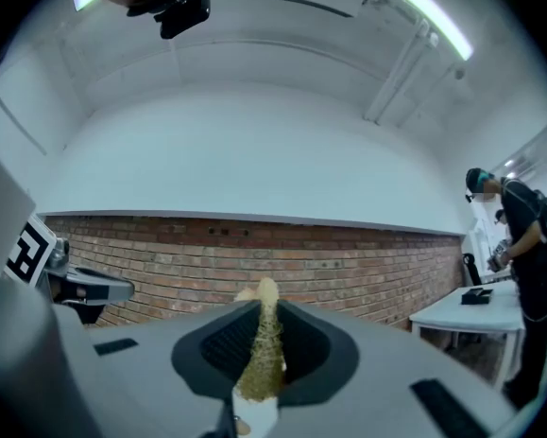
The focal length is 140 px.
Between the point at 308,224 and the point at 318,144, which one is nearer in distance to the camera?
the point at 308,224

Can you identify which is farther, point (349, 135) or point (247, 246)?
point (349, 135)

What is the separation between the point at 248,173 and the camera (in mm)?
762

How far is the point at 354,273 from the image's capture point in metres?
0.780

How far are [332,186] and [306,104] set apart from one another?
3.352 feet

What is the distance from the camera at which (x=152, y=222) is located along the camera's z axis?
702mm

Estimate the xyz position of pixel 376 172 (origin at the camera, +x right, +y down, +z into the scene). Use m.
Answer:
(0.815, -0.376, 0.977)

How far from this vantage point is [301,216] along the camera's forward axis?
71.3cm

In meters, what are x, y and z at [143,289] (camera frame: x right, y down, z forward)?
(-0.705, 0.368, 0.552)

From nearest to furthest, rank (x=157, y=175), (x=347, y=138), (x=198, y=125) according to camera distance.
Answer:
(x=157, y=175)
(x=198, y=125)
(x=347, y=138)

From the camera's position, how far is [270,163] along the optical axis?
816 mm

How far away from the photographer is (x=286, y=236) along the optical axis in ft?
2.635

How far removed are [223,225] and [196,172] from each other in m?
0.334

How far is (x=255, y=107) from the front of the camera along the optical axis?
1046 mm

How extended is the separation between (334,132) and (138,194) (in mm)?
1477

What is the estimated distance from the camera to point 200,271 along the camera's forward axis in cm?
65.5

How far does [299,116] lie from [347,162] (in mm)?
572
